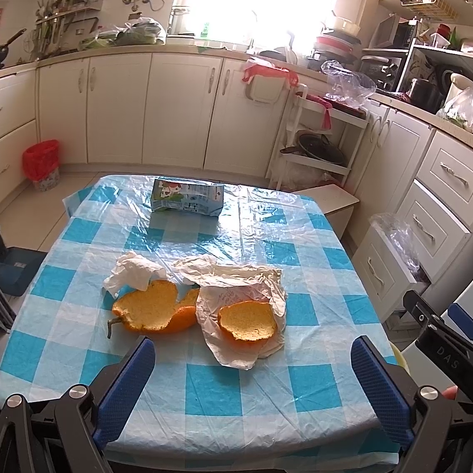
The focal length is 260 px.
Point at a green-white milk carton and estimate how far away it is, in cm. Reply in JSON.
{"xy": [189, 196], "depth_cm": 40.5}
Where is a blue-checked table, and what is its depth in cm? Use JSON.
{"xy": [212, 397], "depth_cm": 22.7}
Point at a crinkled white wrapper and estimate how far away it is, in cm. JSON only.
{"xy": [241, 274], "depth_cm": 33.8}
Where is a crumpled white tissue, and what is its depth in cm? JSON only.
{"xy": [132, 272], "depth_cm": 26.4}
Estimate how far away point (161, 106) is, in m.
1.102
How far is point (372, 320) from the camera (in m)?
0.346
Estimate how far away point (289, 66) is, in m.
0.996
